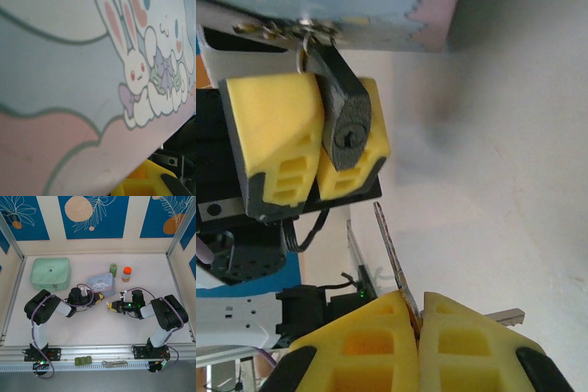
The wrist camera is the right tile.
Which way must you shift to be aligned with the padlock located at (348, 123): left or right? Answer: left
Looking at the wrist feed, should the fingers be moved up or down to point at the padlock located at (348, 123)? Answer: up
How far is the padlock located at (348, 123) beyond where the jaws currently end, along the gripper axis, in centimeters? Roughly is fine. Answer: 3 cm
